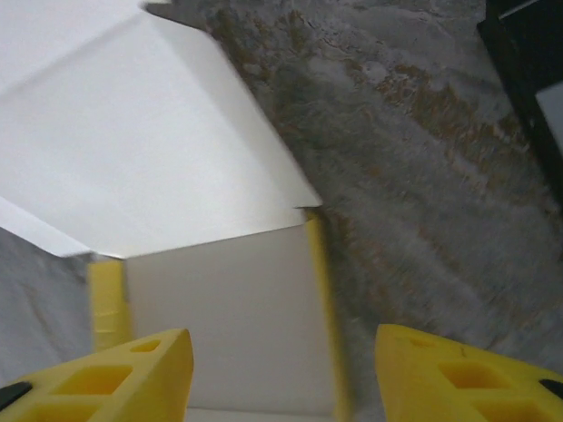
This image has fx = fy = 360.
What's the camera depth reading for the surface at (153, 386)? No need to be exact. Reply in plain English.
I'd estimate 7 centimetres.
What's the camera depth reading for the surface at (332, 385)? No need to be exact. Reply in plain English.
I'd estimate 24 centimetres.
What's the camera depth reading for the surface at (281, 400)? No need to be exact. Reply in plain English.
I'd estimate 25 centimetres.
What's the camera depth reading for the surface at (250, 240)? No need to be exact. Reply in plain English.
I'd estimate 27 centimetres.
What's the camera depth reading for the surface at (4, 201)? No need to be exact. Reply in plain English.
I'd estimate 24 centimetres.
